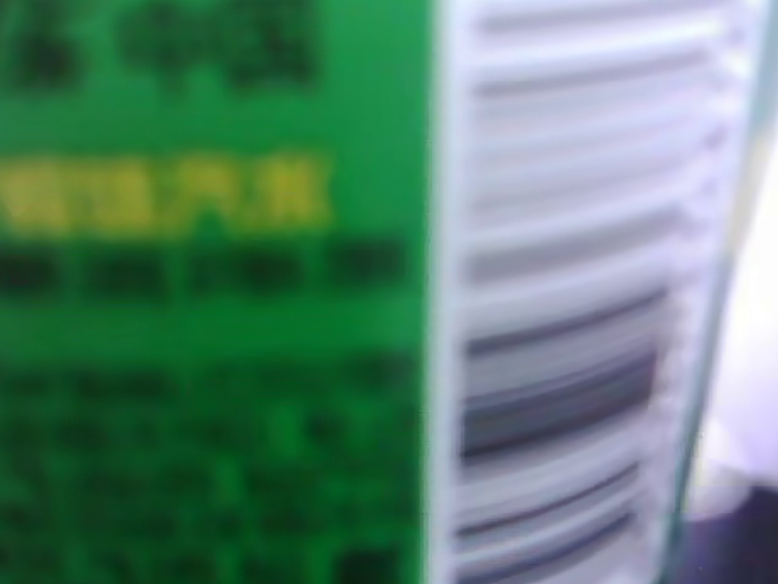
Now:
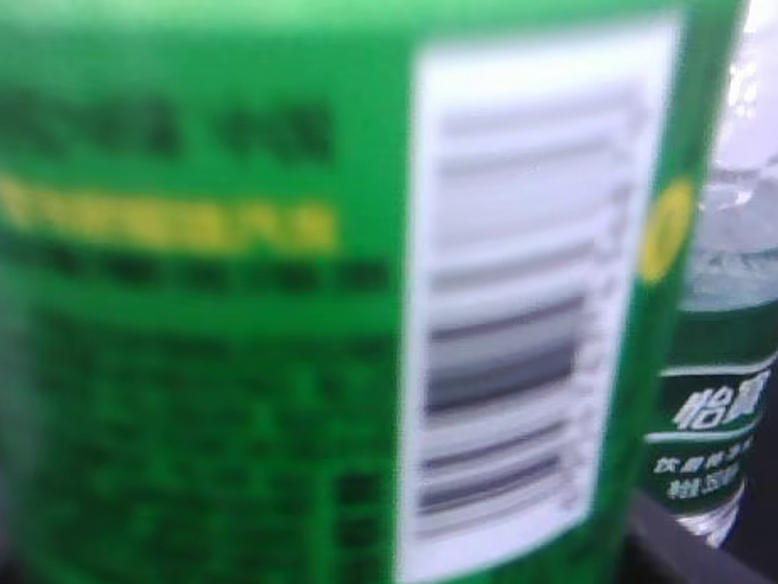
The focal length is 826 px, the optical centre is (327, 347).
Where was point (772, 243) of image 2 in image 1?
out of view
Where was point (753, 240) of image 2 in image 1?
out of view
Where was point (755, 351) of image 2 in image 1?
out of view
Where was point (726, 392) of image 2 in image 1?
out of view
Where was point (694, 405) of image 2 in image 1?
out of view
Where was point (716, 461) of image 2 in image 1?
out of view
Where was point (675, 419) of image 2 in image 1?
out of view
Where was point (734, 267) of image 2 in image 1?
out of view
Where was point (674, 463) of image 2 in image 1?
out of view
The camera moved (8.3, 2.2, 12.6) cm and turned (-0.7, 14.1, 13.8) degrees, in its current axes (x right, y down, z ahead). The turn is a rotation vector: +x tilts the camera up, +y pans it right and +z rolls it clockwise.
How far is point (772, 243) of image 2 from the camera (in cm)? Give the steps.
Same point in image 1: out of view, so can't triangulate
Depth ≈ 15.8 cm
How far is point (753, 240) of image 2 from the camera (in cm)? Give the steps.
Same point in image 1: out of view, so can't triangulate
Depth ≈ 15.7 cm
